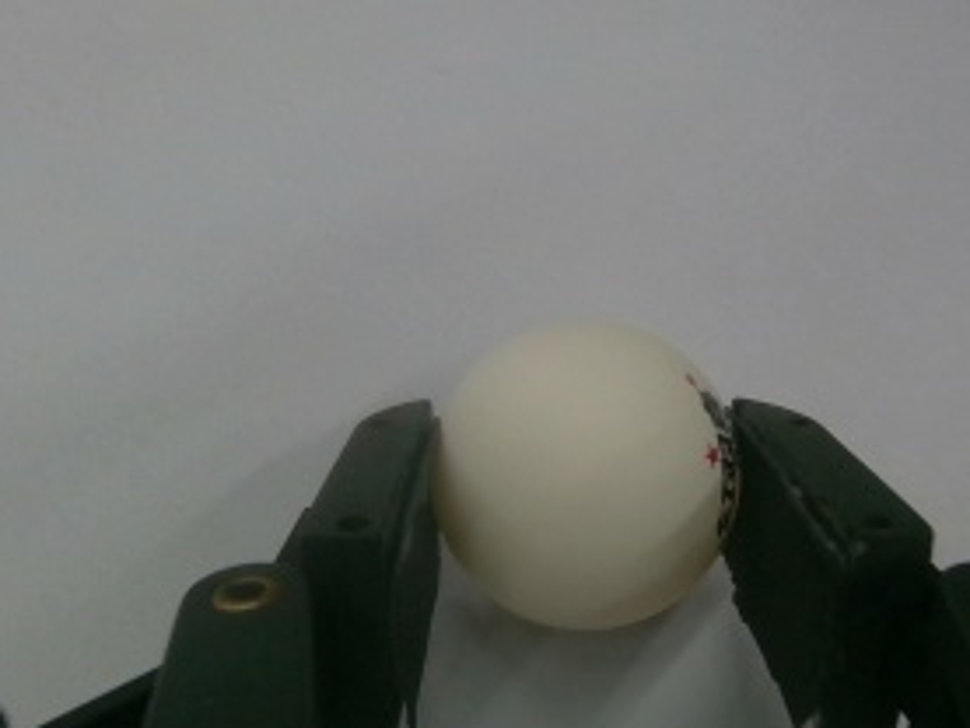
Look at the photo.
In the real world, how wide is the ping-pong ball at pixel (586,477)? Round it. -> I'd estimate 0.03 metres.
